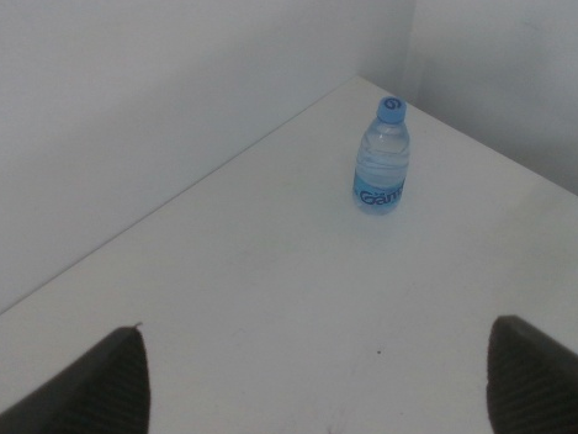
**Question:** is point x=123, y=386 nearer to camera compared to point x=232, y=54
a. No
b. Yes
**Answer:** b

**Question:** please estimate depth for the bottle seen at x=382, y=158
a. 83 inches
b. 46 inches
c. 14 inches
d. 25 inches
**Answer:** d

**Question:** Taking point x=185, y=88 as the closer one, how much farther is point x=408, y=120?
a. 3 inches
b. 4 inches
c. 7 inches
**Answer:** c

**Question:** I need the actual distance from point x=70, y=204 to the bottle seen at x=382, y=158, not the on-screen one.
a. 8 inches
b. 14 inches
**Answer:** b

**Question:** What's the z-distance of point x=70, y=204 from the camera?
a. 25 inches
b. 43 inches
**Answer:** a

